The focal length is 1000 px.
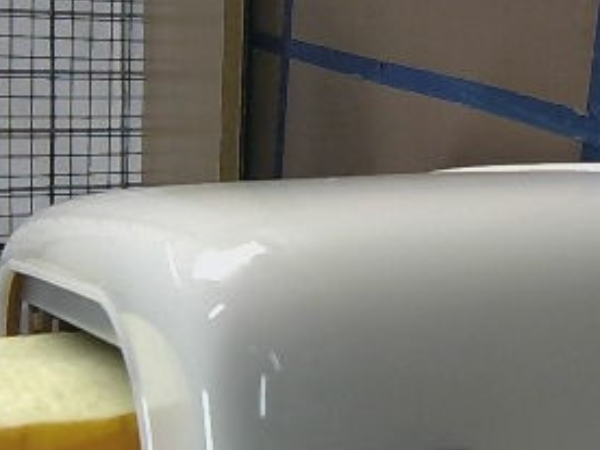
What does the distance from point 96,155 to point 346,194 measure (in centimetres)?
57.7

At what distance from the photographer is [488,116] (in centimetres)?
36.3

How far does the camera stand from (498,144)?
0.36 m

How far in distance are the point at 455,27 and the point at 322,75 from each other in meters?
0.12

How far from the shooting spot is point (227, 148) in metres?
0.57

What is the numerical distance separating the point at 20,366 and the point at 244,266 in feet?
0.31

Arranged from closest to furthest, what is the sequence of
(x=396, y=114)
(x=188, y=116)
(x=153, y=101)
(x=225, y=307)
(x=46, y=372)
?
(x=225, y=307), (x=46, y=372), (x=396, y=114), (x=188, y=116), (x=153, y=101)

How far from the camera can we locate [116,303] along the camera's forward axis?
0.21m

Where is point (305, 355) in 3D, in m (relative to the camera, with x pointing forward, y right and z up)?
(0.168, 0.001, -0.021)

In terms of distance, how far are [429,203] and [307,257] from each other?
0.04 m

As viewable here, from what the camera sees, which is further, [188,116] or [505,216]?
[188,116]

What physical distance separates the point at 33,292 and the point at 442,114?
0.557ft

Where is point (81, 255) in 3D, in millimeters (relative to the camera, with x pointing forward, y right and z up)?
(237, -49, -7)

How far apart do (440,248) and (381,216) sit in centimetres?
1.4

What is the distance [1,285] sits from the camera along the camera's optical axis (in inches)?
12.90

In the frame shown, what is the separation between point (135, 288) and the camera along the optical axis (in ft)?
0.66

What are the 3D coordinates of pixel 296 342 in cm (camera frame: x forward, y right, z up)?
(16.9, 0.0, -1.9)

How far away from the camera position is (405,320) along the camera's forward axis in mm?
172

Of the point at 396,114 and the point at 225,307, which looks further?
the point at 396,114

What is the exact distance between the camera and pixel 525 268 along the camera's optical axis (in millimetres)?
186

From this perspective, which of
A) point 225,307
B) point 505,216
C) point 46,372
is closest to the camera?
point 225,307

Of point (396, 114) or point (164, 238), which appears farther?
point (396, 114)

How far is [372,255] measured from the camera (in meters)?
0.18
